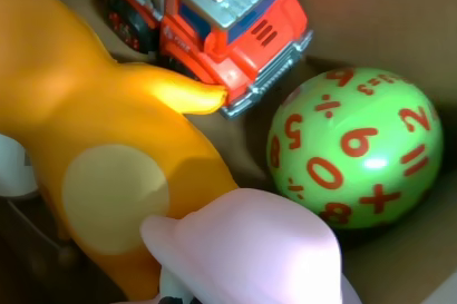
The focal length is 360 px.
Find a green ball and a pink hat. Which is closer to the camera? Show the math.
Green ball: at (355, 145), depth ≈ 12.7 cm
Pink hat: at (250, 251), depth ≈ 9.2 cm
Comparison: 9.2 < 12.7
Closer: pink hat
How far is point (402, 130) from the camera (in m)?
0.125
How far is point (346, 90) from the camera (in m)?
0.132
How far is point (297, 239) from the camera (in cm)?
9.3
